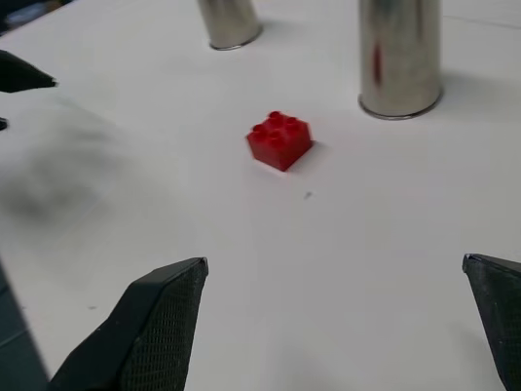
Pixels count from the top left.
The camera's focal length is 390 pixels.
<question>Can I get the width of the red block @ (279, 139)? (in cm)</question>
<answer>3.9 centimetres</answer>
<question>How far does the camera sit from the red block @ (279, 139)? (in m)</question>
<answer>0.243 metres</answer>
